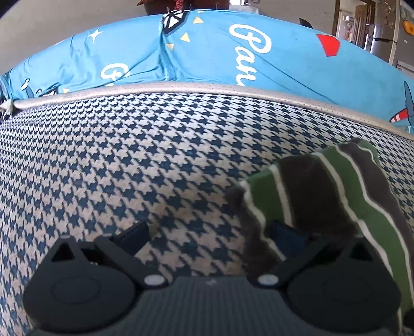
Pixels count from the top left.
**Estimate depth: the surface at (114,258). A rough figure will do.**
It's roughly 69mm from the lens.

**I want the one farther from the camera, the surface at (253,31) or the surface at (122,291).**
The surface at (253,31), by depth.

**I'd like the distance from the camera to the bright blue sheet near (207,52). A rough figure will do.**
Close to 318mm.

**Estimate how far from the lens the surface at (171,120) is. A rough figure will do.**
Its depth is about 263mm.

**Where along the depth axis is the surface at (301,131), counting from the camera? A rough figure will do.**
257mm, roughly.

